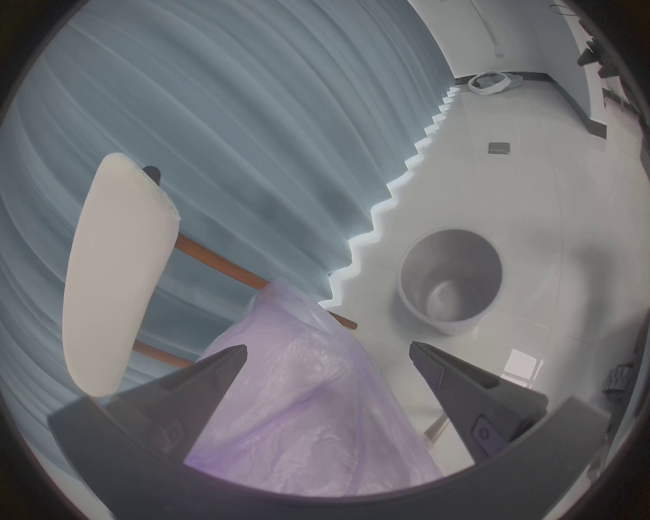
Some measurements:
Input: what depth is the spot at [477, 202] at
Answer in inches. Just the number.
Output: 21.5
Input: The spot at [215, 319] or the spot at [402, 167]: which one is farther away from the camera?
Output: spot at [402, 167]
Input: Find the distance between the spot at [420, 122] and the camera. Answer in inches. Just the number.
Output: 33.1
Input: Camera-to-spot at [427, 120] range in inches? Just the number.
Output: 34.1
